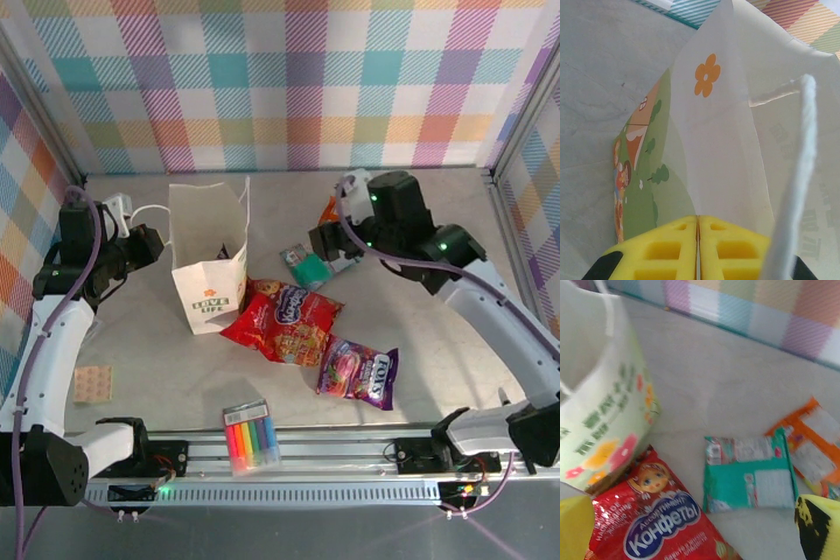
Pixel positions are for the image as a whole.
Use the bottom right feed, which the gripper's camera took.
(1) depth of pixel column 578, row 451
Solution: about 9.6 in
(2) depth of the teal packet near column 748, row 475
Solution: about 14.6 in
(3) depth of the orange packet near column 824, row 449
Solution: about 15.4 in
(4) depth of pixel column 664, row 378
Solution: about 20.6 in
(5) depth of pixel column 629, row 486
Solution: about 13.0 in
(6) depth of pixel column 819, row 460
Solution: about 15.2 in
